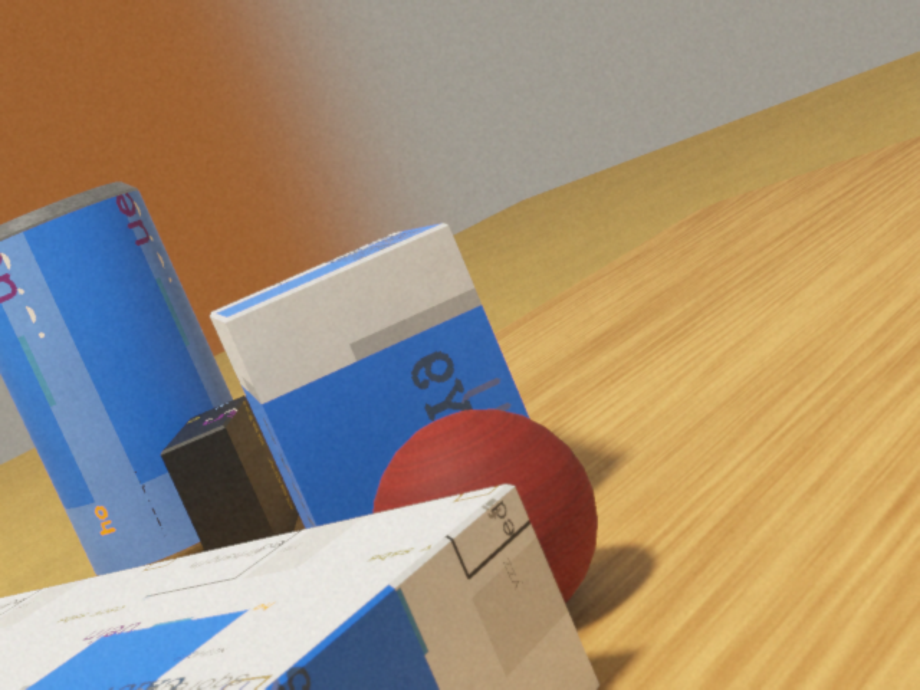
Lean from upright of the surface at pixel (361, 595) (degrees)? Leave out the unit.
89
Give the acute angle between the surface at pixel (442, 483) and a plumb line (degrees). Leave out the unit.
40
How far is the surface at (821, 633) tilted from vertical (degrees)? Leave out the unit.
90
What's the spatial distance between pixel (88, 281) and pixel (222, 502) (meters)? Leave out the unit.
0.092
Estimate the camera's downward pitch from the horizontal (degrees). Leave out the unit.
8
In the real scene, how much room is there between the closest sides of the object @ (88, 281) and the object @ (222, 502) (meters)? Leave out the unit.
0.005
